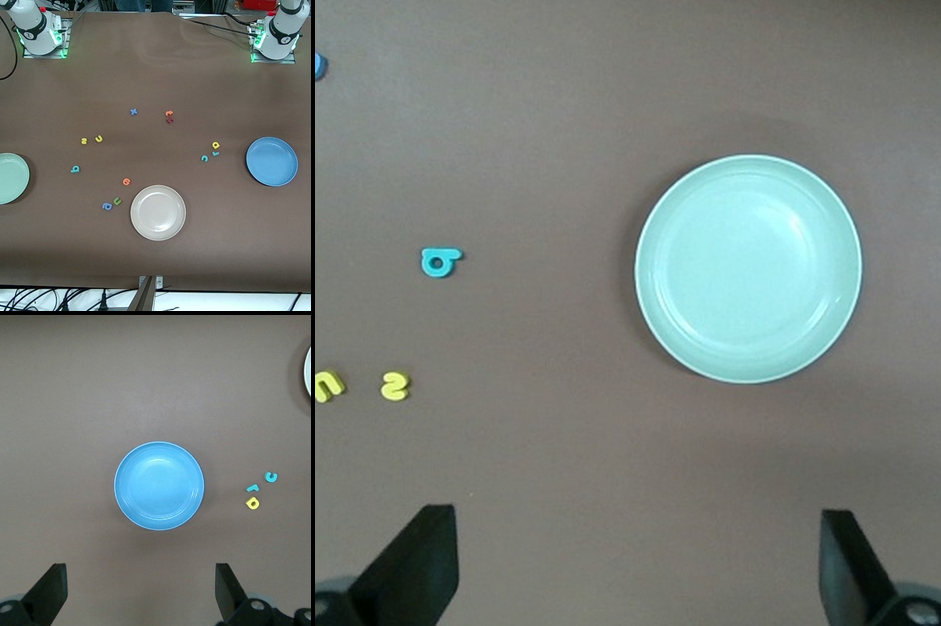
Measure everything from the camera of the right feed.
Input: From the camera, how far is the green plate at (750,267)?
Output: 54.4cm
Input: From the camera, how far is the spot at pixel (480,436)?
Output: 57.9cm
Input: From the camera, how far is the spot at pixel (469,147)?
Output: 53.6cm
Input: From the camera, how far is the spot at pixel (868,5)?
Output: 51.0cm
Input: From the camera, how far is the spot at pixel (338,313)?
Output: 56.0cm
